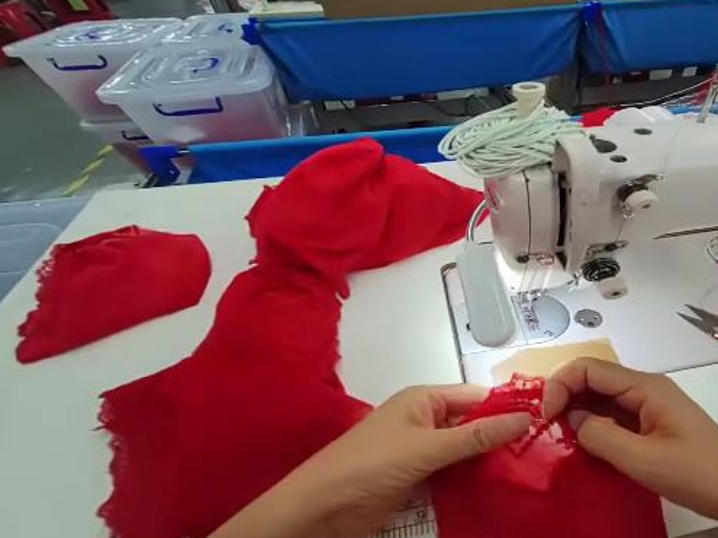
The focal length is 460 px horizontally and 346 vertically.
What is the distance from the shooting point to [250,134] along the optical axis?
1533 millimetres

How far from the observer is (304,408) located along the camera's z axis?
0.348 meters

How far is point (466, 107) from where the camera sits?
1.898 m

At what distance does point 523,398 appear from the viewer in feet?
0.856

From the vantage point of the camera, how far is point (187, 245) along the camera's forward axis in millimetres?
563

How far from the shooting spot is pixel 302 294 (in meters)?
0.430

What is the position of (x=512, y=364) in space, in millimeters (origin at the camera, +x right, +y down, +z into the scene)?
(121, 102, 363)

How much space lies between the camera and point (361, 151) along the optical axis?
1.589 feet

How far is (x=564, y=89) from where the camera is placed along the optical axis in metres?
1.996

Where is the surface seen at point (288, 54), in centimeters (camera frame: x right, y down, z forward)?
(-21.9, -91.5, 153.2)

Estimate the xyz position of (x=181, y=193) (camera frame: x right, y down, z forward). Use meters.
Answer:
(-0.210, -0.131, 0.673)

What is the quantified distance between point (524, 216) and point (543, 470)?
0.182 meters

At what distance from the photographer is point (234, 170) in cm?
84.9
